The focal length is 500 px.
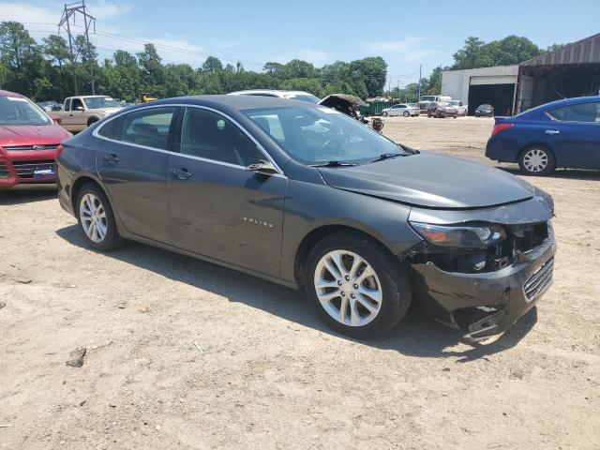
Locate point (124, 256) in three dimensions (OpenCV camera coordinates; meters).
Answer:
(-1.84, 0.33, 5.20)

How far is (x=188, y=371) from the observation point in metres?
3.08

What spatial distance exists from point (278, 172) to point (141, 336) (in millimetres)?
1535

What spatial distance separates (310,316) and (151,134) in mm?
2311

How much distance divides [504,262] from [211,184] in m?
2.27

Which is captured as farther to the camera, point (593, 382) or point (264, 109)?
point (264, 109)

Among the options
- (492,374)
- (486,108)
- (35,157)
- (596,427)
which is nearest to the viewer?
(596,427)

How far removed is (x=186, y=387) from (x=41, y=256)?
316cm

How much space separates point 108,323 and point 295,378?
5.23ft

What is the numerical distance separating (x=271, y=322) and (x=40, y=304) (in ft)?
6.40

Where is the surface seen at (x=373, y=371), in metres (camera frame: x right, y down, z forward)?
(0.45, 0.91, 3.06)

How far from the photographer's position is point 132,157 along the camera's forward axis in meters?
4.69

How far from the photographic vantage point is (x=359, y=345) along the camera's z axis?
3.38 metres

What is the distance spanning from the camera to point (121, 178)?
4758 millimetres

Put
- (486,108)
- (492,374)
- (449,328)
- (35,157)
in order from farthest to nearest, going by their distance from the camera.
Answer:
(486,108) → (35,157) → (449,328) → (492,374)

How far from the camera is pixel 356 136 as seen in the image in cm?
443

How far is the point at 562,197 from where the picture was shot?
316 inches

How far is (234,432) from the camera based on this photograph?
2531mm

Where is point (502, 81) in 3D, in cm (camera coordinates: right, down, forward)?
(2385, -1691, 5828)

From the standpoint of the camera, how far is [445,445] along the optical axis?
2438mm

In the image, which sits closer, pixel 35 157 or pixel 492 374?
pixel 492 374

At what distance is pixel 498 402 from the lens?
109 inches
